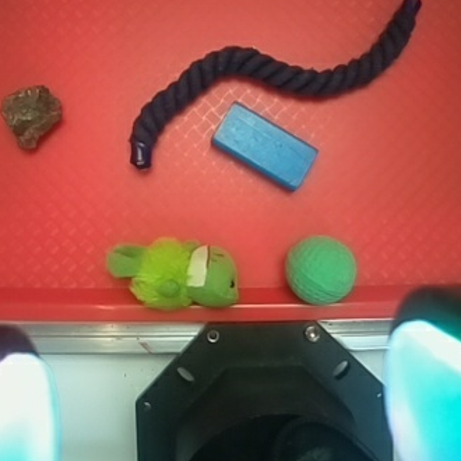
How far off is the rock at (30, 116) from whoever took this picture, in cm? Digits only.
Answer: 26.7
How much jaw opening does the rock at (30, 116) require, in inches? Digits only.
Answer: 1.3
